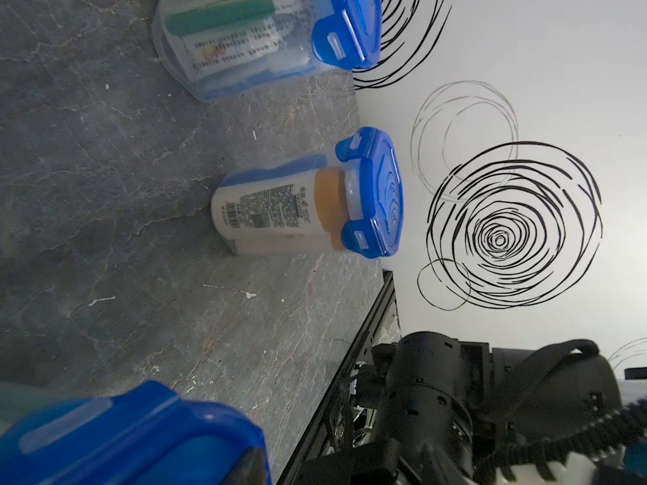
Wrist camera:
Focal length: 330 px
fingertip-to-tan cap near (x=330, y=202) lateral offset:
7 millimetres to the left
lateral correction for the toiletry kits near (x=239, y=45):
Left
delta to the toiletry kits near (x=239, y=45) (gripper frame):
66 millimetres to the left / 112 millimetres up / 192 millimetres forward
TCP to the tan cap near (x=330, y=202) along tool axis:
160 millimetres
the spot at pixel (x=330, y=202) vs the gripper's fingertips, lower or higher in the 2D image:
Higher
